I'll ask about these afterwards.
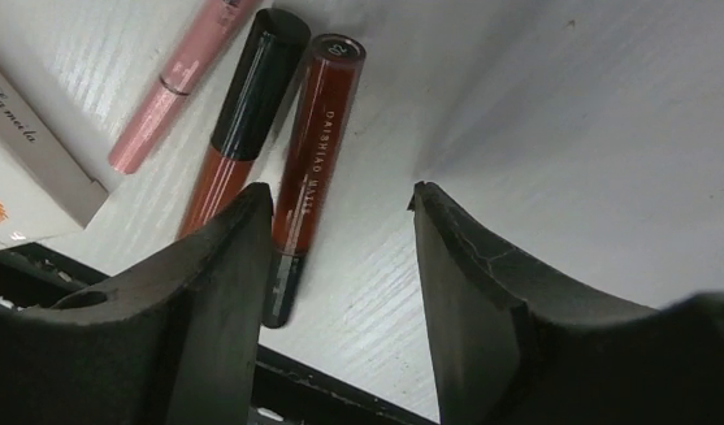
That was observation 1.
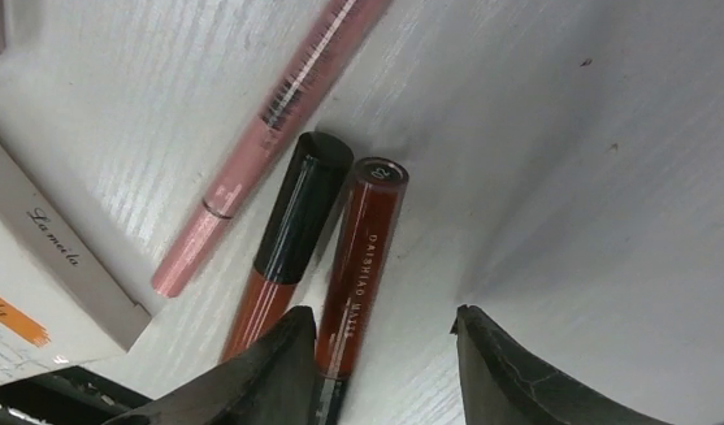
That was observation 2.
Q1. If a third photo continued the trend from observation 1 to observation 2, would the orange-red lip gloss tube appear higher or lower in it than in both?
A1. lower

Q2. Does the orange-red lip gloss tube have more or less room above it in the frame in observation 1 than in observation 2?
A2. less

